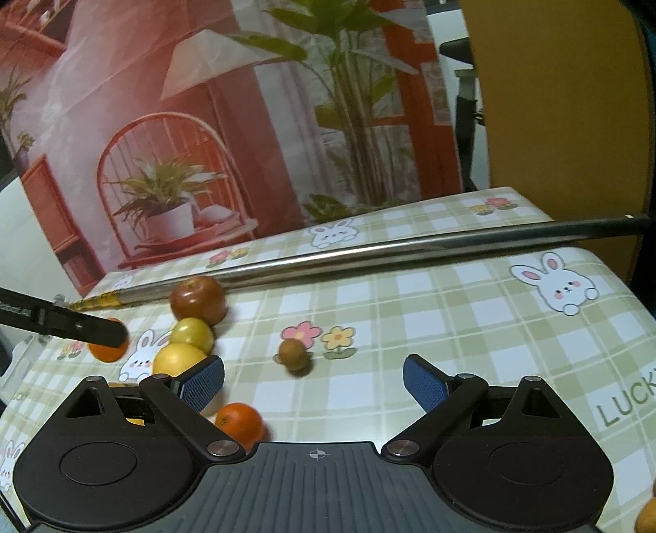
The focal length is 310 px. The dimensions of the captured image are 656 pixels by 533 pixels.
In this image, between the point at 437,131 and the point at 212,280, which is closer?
the point at 212,280

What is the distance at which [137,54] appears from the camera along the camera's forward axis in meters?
0.46

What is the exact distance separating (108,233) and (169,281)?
51.5 centimetres

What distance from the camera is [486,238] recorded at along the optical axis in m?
0.30

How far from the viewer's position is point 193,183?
0.67 metres

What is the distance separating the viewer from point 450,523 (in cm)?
3.4

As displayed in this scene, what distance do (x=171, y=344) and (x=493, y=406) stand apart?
0.26m

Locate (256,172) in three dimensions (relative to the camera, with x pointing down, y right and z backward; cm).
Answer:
(-26.2, -13.3, -65.7)

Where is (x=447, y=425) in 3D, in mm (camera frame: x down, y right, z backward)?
(33, 31, -62)

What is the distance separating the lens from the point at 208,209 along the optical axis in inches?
27.93

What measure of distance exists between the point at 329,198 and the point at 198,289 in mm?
447

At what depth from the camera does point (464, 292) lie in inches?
10.88

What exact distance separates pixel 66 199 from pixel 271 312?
81.5 centimetres

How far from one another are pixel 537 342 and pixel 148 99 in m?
0.82

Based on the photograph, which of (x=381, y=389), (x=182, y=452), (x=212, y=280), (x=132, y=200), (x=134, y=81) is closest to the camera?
(x=182, y=452)

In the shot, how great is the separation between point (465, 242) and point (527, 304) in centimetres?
10.2

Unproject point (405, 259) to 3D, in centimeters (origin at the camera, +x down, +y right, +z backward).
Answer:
(-3.1, 10.0, -33.1)

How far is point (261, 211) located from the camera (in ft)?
2.34

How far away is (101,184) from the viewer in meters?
0.65

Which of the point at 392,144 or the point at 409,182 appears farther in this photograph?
the point at 409,182

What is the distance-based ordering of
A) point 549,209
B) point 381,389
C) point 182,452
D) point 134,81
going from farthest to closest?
point 134,81, point 549,209, point 381,389, point 182,452

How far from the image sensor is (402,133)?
582 mm

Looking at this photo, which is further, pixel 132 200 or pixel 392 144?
pixel 132 200
